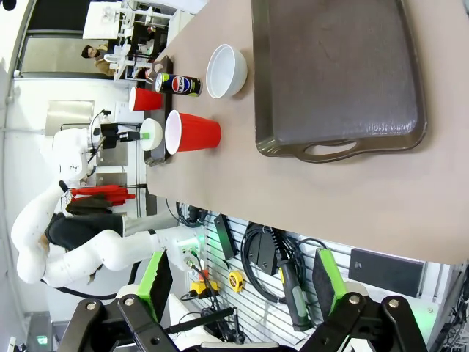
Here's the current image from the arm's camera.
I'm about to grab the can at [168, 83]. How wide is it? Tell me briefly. Probably around 5cm.
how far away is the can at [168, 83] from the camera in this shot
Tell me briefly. It's roughly 63cm from the lens.
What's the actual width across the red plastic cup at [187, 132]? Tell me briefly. About 8cm, judging by the image.
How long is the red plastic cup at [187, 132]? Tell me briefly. 13cm or so.
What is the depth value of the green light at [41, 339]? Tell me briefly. Approximately 277cm.
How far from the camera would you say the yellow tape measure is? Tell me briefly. 81cm from the camera.
